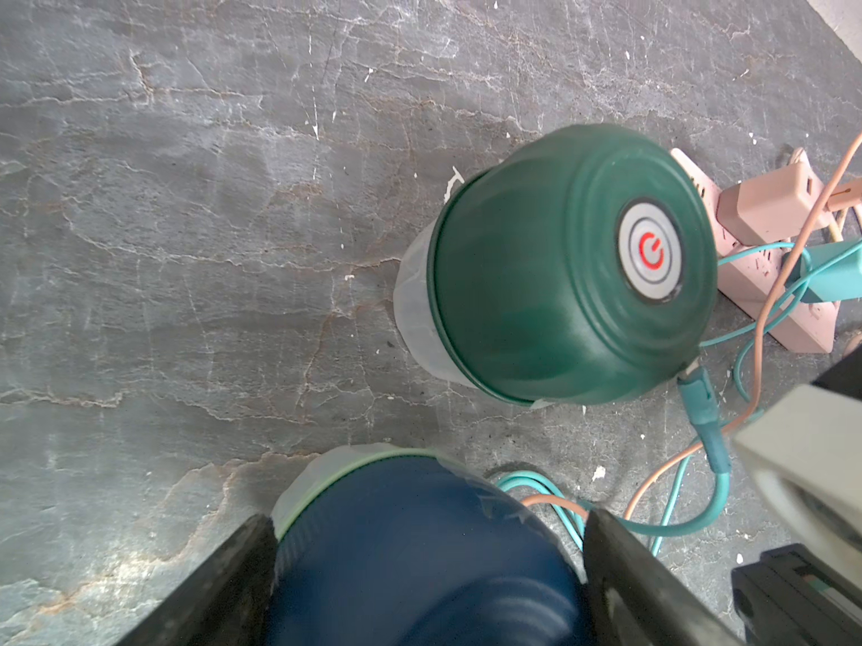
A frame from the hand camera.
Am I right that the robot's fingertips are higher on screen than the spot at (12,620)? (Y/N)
Y.
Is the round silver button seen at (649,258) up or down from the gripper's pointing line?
In the tool frame, pointing straight at the round silver button seen at (649,258) requires the gripper to move up.
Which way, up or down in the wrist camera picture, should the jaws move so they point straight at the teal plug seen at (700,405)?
In the picture, up.
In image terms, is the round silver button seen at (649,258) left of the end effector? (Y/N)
N.
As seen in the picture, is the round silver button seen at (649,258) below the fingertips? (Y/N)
N.
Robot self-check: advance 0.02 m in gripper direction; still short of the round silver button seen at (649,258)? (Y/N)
Y.
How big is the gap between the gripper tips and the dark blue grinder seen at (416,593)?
The dark blue grinder seen at (416,593) is 0.030 m away.
